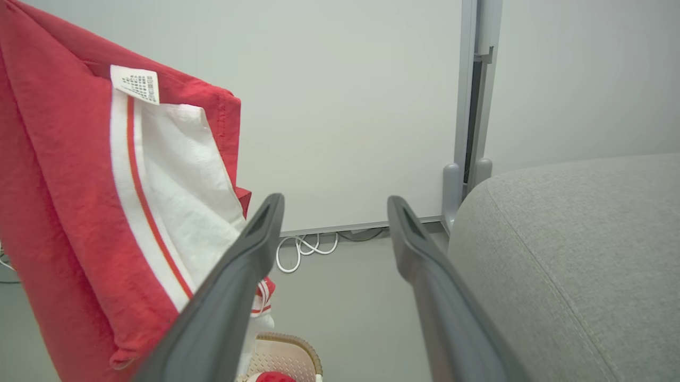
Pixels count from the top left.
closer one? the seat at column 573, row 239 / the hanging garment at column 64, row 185 the hanging garment
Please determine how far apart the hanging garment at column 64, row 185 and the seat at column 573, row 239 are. about 40.9 cm
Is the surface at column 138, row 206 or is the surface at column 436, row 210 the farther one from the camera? the surface at column 436, row 210
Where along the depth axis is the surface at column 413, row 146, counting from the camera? about 63.5 cm
